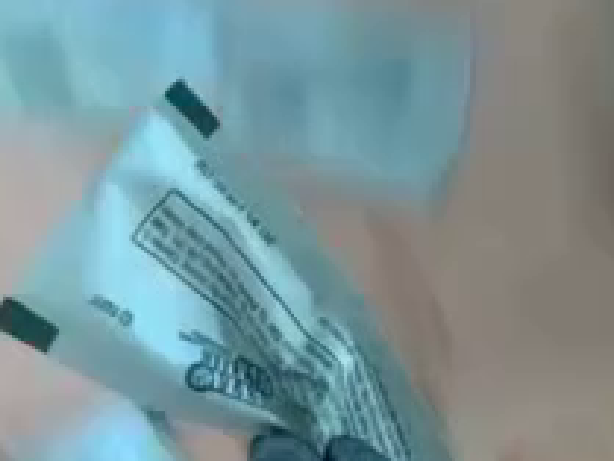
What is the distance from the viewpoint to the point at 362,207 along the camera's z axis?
0.190m

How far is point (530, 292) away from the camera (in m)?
0.186

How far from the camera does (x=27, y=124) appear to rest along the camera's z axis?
0.637ft

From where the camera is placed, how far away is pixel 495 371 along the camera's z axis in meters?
0.182

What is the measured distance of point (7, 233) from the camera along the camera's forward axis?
190mm

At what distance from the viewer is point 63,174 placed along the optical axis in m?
0.192

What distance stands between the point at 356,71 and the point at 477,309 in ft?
0.175

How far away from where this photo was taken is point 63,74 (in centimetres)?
19.6

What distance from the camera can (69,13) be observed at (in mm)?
200

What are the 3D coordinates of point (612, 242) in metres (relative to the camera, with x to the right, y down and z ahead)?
(0.058, 0.003, 0.188)

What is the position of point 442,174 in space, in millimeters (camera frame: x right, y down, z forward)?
(26, -11, 191)

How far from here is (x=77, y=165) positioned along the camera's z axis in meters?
0.192

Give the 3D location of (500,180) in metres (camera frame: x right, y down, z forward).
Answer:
(0.037, -0.009, 0.191)
